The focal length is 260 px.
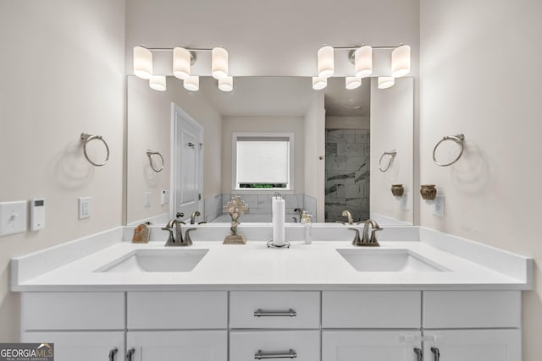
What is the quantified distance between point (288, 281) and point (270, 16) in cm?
160

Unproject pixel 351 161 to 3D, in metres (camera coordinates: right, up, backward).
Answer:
(0.53, 0.12, -1.70)

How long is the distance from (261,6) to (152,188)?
137 centimetres

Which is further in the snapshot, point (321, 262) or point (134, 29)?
point (134, 29)

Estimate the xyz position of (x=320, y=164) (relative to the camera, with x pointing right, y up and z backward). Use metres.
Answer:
(0.33, 0.11, -1.71)

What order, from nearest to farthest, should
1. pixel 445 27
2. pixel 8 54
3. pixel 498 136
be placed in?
pixel 8 54 < pixel 498 136 < pixel 445 27

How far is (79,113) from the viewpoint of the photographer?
1.25 m

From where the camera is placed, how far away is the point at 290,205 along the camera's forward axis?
1733mm

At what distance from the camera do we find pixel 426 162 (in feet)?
5.28

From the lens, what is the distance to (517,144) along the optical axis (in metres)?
1.02

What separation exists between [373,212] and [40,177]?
1.76 meters

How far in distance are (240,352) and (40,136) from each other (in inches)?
46.0

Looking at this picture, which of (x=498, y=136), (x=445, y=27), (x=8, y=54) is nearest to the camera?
(x=8, y=54)

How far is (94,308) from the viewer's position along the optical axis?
37.9 inches

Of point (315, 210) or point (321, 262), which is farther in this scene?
point (315, 210)

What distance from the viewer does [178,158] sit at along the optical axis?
1708mm

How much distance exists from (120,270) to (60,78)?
945 mm

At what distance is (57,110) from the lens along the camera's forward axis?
1120 millimetres

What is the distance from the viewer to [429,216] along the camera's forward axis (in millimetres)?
1584

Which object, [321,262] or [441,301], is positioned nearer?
[441,301]

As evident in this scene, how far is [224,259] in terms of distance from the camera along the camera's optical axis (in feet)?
4.21

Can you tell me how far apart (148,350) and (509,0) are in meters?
2.01

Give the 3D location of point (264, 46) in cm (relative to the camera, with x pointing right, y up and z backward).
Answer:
(-4, 88, -168)
